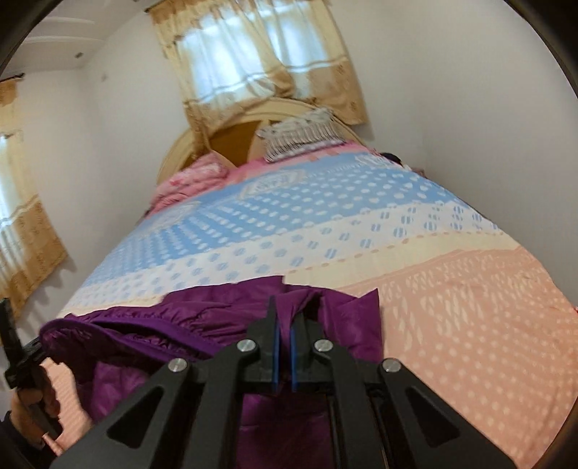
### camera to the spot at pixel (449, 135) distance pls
Approx. 108.7 cm

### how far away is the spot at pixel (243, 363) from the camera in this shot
Approx. 6.9 cm

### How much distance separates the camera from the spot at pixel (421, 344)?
Approx. 20.3 cm

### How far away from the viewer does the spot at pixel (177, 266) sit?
Approx. 56.9 cm

